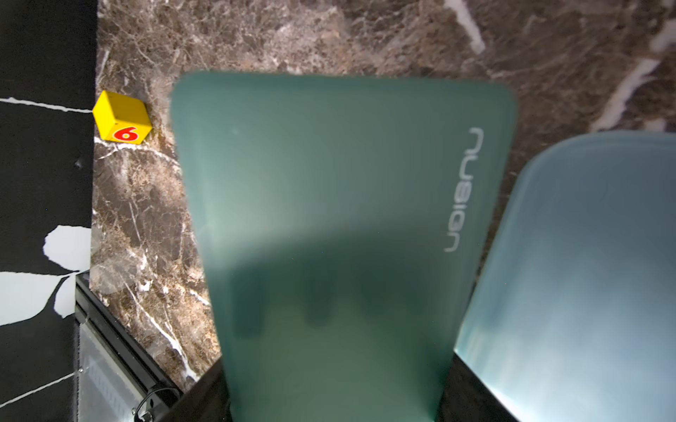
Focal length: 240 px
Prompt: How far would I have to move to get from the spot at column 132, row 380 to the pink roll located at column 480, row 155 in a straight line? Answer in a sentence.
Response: This photo doesn't show any pink roll.

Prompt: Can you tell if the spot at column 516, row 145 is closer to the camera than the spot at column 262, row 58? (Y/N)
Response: Y

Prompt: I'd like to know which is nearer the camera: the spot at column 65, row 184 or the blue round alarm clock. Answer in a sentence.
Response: I don't see a blue round alarm clock.

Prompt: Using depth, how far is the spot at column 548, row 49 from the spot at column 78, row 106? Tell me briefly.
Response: Estimated: 42.7 centimetres.

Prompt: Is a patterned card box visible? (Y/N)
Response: N

